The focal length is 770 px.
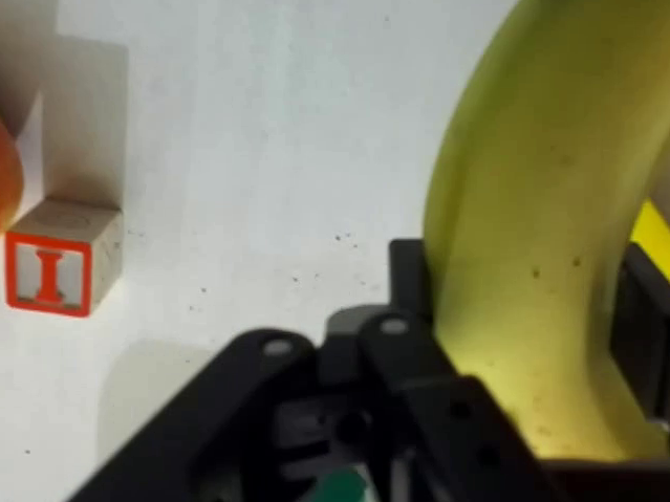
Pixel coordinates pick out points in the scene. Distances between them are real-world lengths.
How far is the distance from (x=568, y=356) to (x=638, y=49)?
59 millimetres

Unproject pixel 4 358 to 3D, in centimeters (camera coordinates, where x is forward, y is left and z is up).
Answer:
(32.1, 13.3, -4.3)

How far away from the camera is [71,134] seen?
278 millimetres

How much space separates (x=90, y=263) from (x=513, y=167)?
0.565 ft

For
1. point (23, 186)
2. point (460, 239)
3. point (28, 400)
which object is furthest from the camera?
point (28, 400)

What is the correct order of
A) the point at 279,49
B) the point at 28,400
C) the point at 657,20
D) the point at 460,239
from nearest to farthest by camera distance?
the point at 657,20 → the point at 460,239 → the point at 279,49 → the point at 28,400

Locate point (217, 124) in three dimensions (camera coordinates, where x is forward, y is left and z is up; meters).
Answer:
(0.272, 0.041, 0.045)

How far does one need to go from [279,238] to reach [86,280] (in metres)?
0.069

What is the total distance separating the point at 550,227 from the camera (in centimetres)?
14.0

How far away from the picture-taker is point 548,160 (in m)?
0.136

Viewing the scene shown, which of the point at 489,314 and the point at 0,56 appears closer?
the point at 489,314

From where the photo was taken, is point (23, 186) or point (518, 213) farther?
point (23, 186)

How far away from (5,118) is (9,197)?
4.0cm

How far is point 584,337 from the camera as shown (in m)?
0.149

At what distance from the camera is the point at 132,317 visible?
30.8cm

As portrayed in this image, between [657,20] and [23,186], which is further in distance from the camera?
[23,186]

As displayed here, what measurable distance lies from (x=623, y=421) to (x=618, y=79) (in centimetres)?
7.1

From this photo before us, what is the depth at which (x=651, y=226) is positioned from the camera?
0.254m

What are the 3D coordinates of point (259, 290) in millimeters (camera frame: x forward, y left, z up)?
(299, 29, -15)

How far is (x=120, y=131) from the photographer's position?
0.904ft

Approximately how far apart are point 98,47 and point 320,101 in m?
0.077

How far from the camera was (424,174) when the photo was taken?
0.274 metres

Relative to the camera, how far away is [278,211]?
284 millimetres
